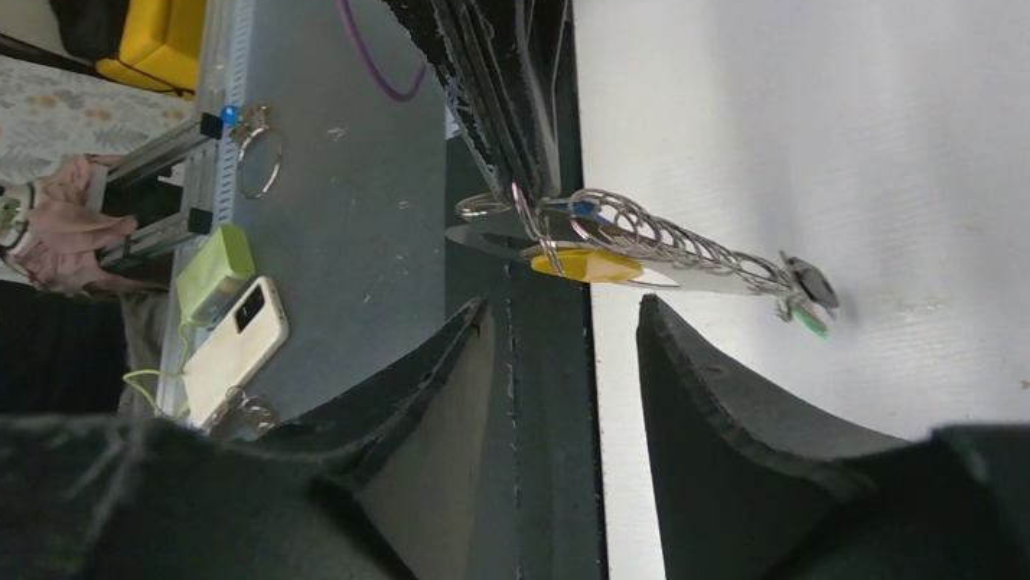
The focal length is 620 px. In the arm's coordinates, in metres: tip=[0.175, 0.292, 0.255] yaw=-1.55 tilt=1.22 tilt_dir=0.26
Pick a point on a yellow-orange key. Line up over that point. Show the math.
Yellow-orange key: pixel (579, 266)
Going straight down, the gripper lands at: (801, 369)
Gap right in the image ≈ -0.012 m
Gap up in the image ≈ 0.018 m
Image right, in the arm's axes = (cos(yaw), sin(yaw)) = (cos(-1.55), sin(-1.55)) = (0.021, -1.000)
Image up, in the arm's axes = (-sin(yaw), cos(yaw)) = (1.000, 0.021)
Move = gap right × image right + gap up × image up = -0.012 × (0.021, -1.000) + 0.018 × (1.000, 0.021) = (0.018, 0.012) m
New position = tip + move = (0.175, 0.292) + (0.018, 0.012) = (0.193, 0.304) m
Distance to move = √(0.018² + 0.012²) = 0.022 m
Lined up before moving (within 0.02 m)? 0.022 ≥ 0.02, so no
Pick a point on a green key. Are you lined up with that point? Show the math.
Green key: pixel (810, 316)
Going straight down, the gripper lands at: (801, 369)
Gap right in the image ≈ 0.011 m
Gap up in the image ≈ 0.028 m
Image right, in the arm's axes = (cos(yaw), sin(yaw)) = (cos(-1.55), sin(-1.55)) = (0.021, -1.000)
Image up, in the arm's axes = (-sin(yaw), cos(yaw)) = (1.000, 0.021)
Move = gap right × image right + gap up × image up = 0.011 × (0.021, -1.000) + 0.028 × (1.000, 0.021) = (0.028, -0.010) m
New position = tip + move = (0.175, 0.292) + (0.028, -0.010) = (0.203, 0.282) m
Distance to move = √(0.028² + (-0.010)²) = 0.030 m
Lined up (within 0.02 m)? 0.030 ≥ 0.02, so no
